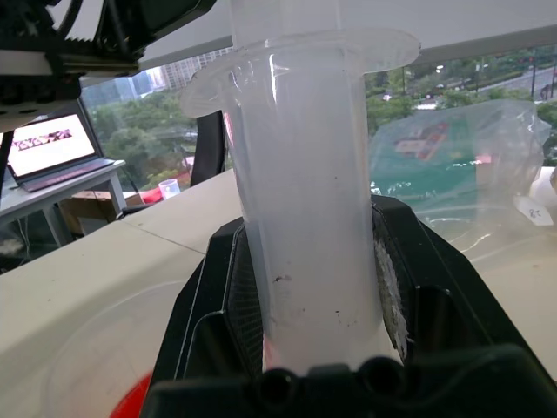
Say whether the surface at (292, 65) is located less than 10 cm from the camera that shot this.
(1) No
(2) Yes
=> 2
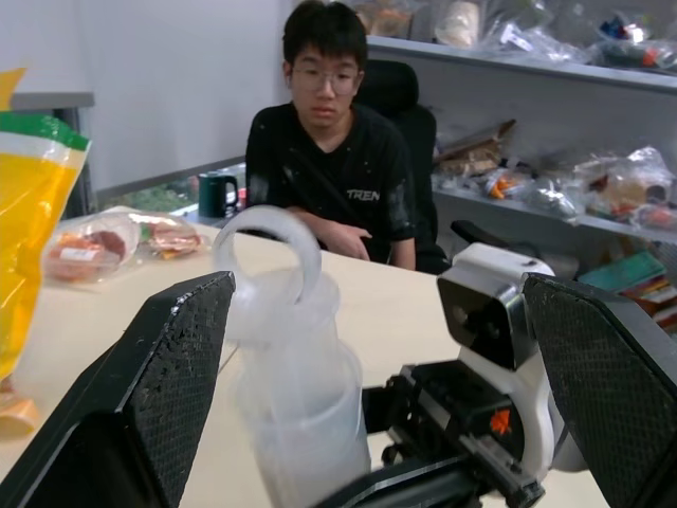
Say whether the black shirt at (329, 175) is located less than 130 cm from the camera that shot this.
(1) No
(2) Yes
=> 2
